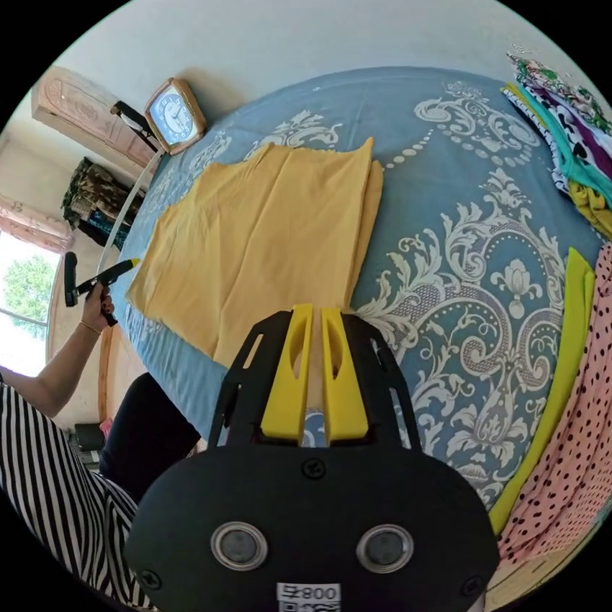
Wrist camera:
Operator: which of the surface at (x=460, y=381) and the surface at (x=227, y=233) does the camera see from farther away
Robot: the surface at (x=227, y=233)
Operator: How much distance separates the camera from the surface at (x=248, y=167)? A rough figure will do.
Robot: 15in
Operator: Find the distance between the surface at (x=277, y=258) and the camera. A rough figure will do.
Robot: 11in
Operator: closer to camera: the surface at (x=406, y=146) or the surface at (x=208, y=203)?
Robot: the surface at (x=406, y=146)
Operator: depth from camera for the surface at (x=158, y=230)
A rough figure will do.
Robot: 23in
